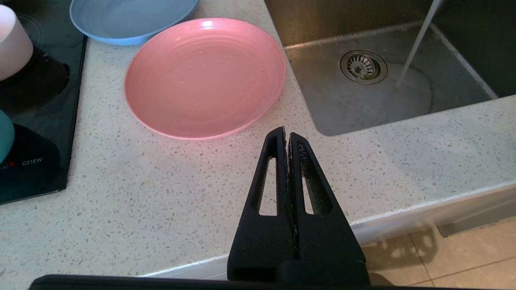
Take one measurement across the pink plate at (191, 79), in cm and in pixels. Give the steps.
Physical span ≈ 20.7 cm
Opposite edges: (125, 92), (285, 63)
Apparent span = √((285 − 125)² + (92 − 63)²) = 163 px
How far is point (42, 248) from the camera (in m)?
0.261
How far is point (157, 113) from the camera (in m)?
0.328
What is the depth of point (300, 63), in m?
0.647
